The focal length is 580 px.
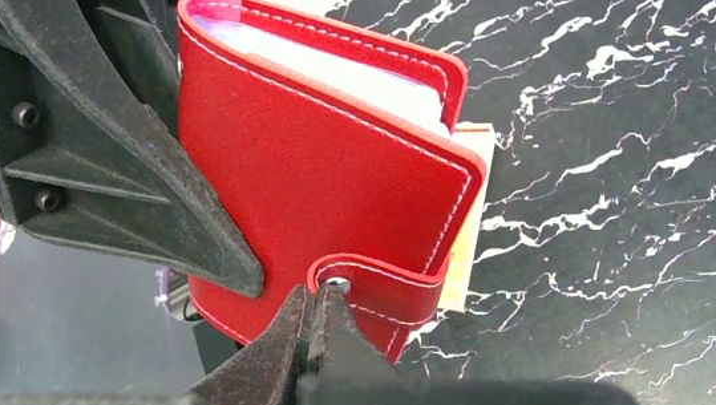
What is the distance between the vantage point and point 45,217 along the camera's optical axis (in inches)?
6.87

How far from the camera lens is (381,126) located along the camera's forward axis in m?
0.120

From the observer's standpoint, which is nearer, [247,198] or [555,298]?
[247,198]

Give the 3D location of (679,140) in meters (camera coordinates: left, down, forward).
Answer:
(-0.278, -0.054, 0.503)

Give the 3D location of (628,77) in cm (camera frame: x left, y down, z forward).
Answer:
(-25.1, -11.5, 54.2)

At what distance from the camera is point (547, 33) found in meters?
0.592

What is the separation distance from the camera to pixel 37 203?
17.1 cm

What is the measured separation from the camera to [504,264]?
50.9 cm

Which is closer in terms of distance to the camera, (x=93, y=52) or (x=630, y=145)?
(x=93, y=52)

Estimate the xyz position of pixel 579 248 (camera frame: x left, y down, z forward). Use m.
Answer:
(-0.189, 0.040, 0.493)

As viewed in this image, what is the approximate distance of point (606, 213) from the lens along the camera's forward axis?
497 millimetres

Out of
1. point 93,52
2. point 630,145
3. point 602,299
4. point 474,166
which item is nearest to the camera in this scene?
point 474,166

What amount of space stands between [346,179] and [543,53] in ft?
1.675

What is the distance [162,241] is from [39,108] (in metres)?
0.050

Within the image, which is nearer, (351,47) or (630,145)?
(351,47)

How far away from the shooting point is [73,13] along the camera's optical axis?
0.138m

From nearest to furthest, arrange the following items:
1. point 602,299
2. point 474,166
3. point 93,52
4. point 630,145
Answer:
point 474,166 → point 93,52 → point 602,299 → point 630,145

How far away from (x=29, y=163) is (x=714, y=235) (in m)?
0.484

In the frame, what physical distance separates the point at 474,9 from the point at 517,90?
4.68 inches

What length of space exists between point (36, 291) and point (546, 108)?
0.626 metres

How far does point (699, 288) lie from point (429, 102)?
418 mm

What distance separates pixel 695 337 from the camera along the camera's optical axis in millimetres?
436

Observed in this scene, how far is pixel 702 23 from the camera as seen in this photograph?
540 mm
